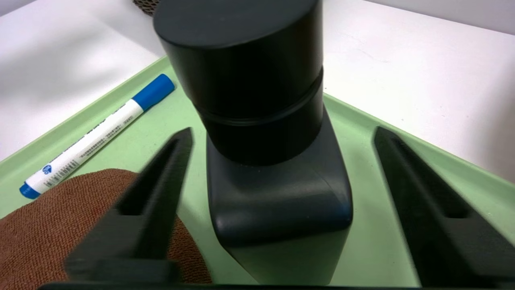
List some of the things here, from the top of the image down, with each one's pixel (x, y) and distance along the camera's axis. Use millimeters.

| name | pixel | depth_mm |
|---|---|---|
| blue and white marker | [53, 172] | 198 |
| brown cloth | [36, 239] | 121 |
| green tray | [375, 253] | 144 |

